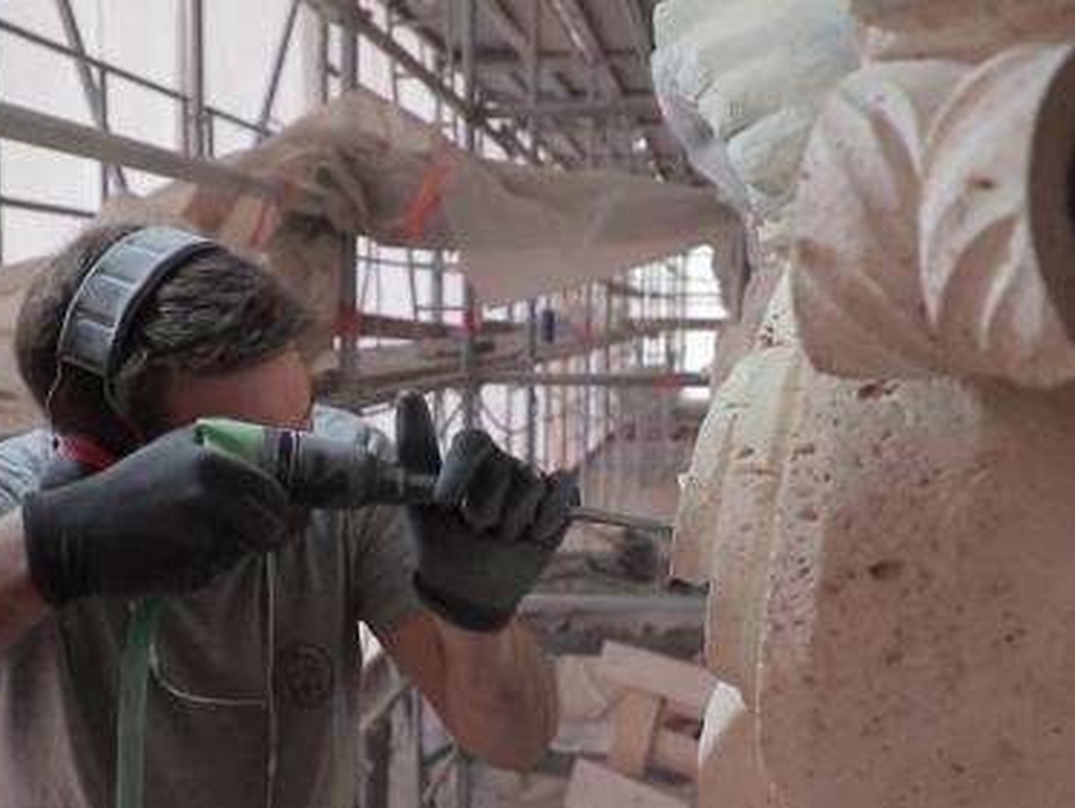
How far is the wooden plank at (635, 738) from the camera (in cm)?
355.5
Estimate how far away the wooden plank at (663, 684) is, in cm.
360.2
